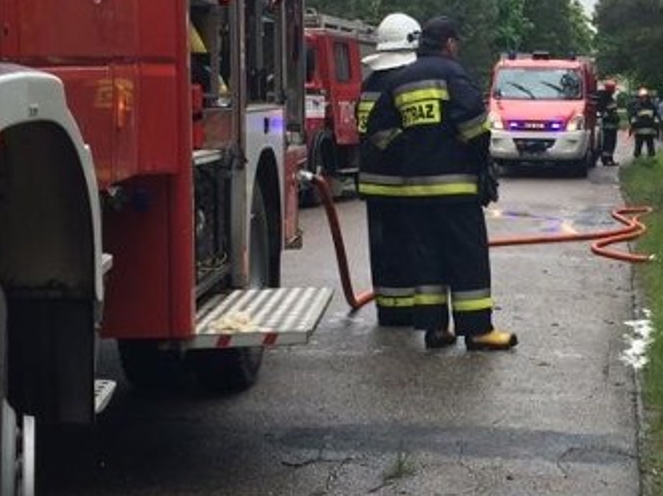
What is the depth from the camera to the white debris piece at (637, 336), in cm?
832.0
